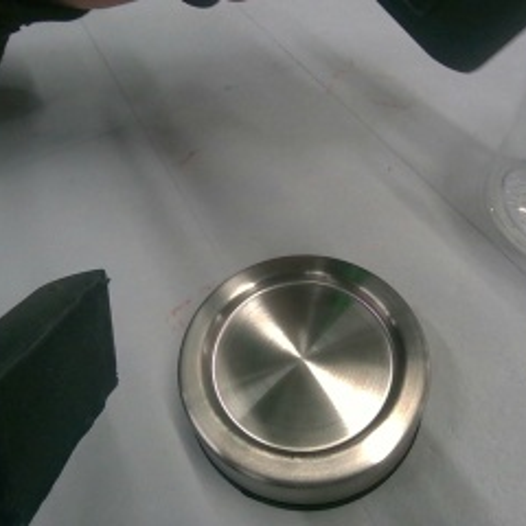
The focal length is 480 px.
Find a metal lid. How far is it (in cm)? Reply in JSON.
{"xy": [303, 356], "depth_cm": 13.8}
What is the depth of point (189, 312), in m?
0.17
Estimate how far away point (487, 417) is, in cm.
14.1
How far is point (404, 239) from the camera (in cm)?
18.3
